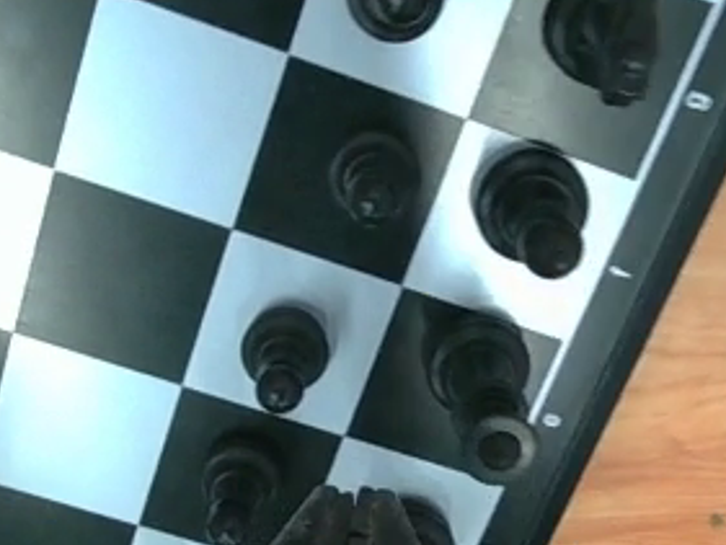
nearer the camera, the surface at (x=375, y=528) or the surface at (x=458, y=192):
The surface at (x=375, y=528).
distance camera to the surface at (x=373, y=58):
19 cm.
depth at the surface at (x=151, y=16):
19 cm.
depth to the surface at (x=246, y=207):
19 cm.
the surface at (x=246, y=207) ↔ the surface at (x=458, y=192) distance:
4 cm.
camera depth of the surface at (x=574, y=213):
19 cm.
